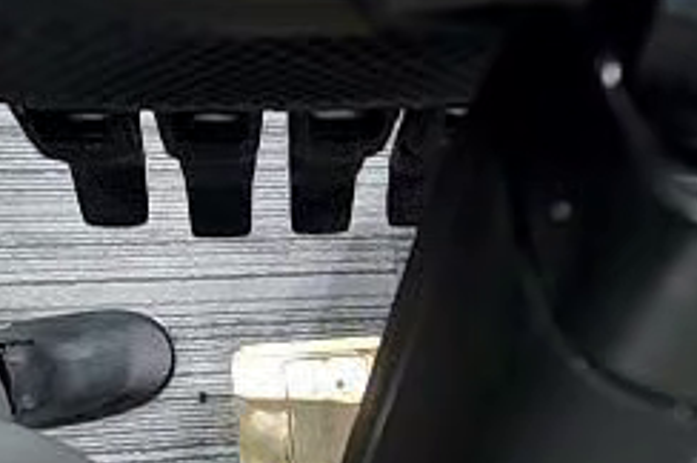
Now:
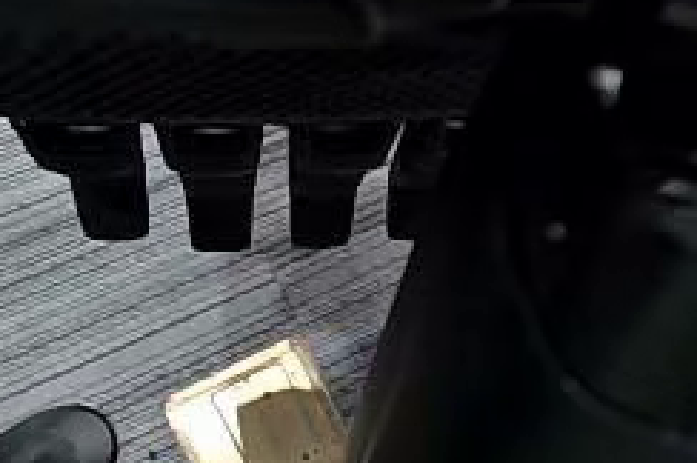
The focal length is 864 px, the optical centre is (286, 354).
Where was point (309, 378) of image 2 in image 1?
hidden
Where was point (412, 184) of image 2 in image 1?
on the gripper
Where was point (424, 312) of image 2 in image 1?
on the gripper
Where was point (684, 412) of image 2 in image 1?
on the gripper
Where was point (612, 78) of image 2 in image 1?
on the gripper
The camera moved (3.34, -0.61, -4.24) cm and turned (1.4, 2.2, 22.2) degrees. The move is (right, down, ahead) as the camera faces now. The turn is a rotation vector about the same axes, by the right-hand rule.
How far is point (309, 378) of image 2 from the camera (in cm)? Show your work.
In image 1: hidden, so can't triangulate
Depth ≈ 62.5 cm
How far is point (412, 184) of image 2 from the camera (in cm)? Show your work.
In image 1: it moves with the camera, so can't triangulate
Depth ≈ 13.7 cm
